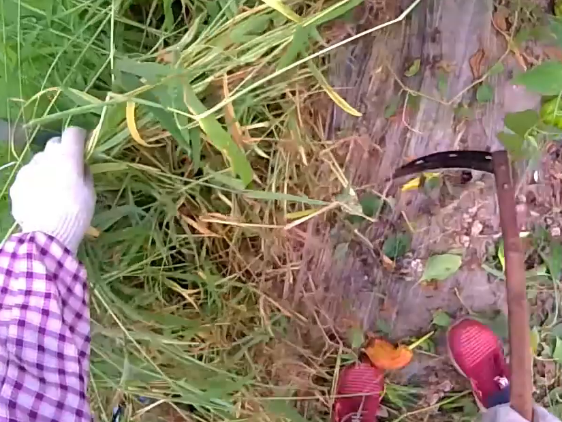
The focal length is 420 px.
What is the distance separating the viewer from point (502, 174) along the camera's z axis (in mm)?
497

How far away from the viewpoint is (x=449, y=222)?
72.8 centimetres

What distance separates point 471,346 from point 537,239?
0.247 meters

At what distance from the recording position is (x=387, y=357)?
29.96 inches

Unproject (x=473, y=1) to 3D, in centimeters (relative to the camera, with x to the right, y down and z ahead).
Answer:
(34.7, -39.9, 65.8)

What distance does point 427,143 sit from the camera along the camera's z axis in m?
0.726

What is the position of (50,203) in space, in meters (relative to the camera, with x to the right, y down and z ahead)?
(-0.221, -0.005, 0.355)

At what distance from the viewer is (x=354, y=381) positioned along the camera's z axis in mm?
785

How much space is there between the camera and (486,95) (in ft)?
2.228

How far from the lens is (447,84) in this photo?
689mm

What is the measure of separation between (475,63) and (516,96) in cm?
10.1

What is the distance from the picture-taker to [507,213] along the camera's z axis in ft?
1.526

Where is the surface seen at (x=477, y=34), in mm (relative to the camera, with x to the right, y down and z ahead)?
(358, -335, 676)

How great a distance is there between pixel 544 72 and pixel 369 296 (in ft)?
1.822

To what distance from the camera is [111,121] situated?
385mm

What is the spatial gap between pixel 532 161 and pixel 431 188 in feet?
0.692
